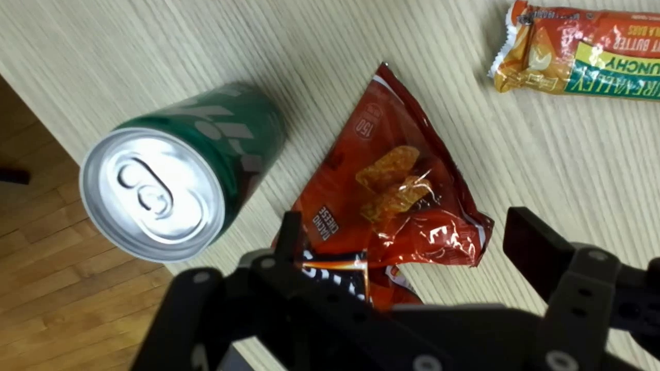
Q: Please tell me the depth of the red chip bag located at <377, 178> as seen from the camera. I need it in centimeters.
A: around 18.6 cm
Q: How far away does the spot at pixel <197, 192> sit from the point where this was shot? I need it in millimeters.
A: around 136 mm
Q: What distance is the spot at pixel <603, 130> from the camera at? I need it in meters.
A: around 0.219 m
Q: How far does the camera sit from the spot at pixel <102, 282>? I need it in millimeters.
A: around 1216 mm
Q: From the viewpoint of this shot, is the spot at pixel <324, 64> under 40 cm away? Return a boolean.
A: true
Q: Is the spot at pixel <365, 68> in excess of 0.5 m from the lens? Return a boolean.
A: false
